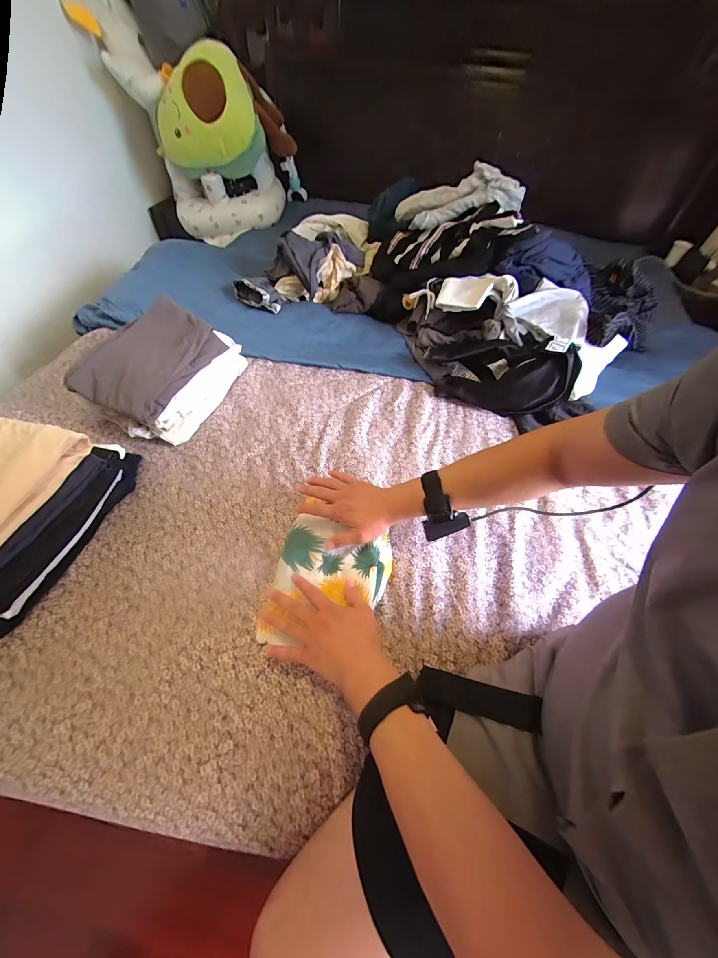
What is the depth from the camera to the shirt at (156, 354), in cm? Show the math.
Opposite edges: (193, 314), (102, 407)
True size parallel to the image plane ≈ 25.1 cm
Size in pixels = sqrt((193 - 102)^2 + (407 - 314)^2) = 130 px
Focal length ≈ 320 px
Depth = focal length * true size / size in pixels = 320 * 25.1 / 130 = 61.8 cm
